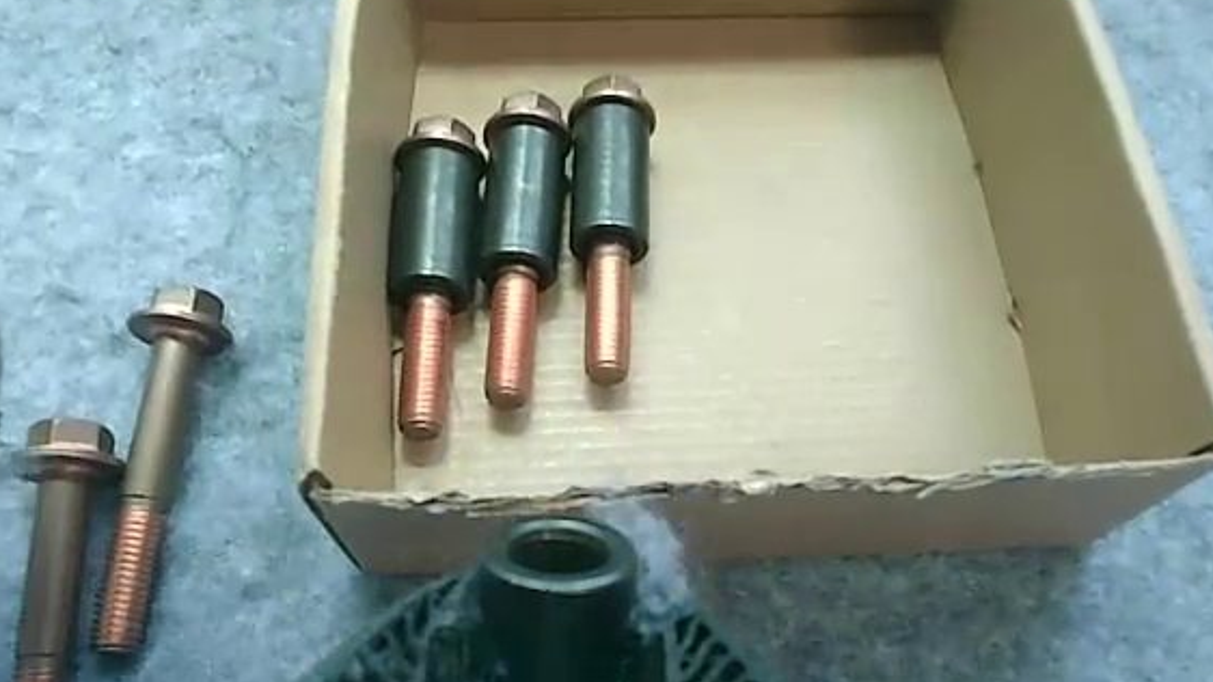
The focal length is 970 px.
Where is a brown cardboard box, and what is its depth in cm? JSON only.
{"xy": [922, 329], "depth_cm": 22.3}
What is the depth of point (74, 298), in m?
0.218
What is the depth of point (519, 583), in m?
0.107
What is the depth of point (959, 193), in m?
0.240
